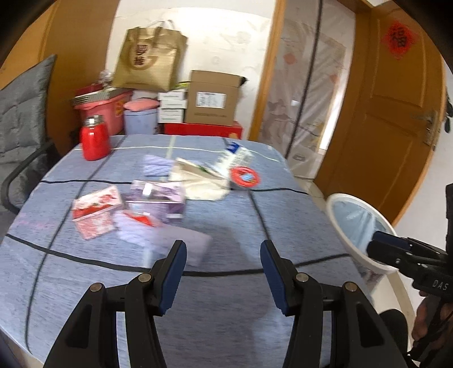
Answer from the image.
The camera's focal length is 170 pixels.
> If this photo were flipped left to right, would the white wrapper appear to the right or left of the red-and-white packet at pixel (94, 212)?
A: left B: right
A
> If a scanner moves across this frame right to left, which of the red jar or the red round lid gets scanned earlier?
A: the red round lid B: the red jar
A
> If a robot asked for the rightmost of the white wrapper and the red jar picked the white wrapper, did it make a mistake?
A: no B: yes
A
